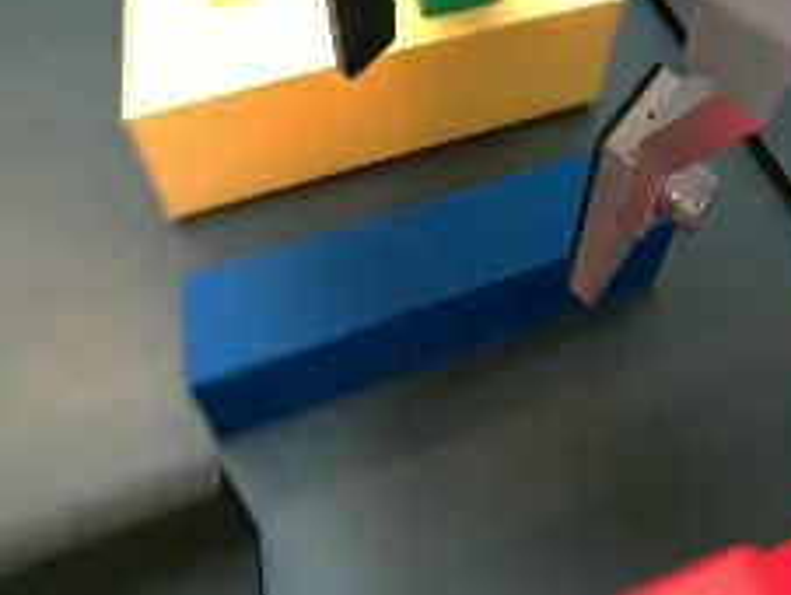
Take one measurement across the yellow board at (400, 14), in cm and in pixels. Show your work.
Physical size ≈ 23.3 cm
Edges: (127, 14), (617, 14)
Apparent size = 617 − 127 = 490 px
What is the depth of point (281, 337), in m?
0.195
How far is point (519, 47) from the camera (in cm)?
26.4
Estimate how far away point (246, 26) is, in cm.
24.9
